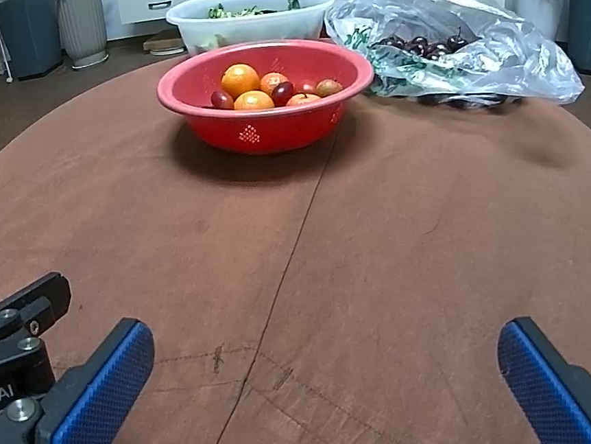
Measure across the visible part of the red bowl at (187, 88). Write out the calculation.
True size: about 15.9 cm
Edges: (165, 107), (365, 88)
Size in pixels = sqrt((365 - 165)^2 + (107 - 88)^2) = 201 px
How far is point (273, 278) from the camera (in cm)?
24.4
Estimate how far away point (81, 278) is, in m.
0.241
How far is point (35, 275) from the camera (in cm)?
24.1
